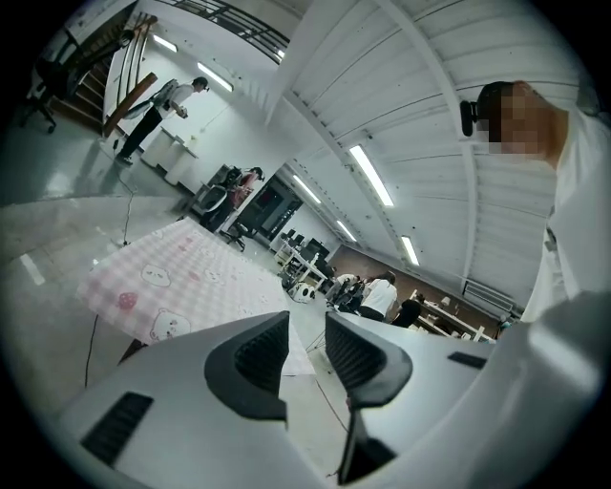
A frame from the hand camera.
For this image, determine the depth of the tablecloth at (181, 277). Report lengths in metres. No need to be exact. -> 0.3 meters
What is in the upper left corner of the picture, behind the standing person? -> It is a staircase.
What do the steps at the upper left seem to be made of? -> Probably wood
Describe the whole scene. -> A wide, round fisheye view shows a large indoor workspace with white walls, a sloped ceiling and long strip lights. A gripper with dark ridged jaws is in front, beside a table covered with a pink and white cloth. Several people are standing or working around the room, one of them close by on the right with a blurred face.
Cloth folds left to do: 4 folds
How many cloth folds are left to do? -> There are 4 folds left to do.
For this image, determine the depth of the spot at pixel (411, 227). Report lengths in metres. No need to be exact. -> 2.9 meters
